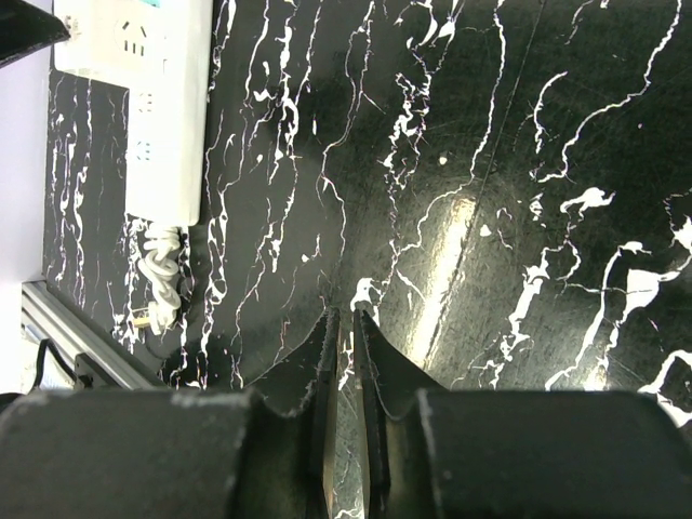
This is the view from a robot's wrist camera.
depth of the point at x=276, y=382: 86 millimeters
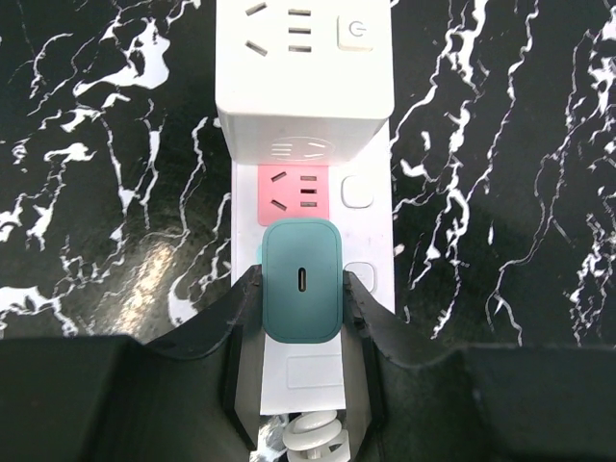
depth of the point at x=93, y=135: 195 millimeters
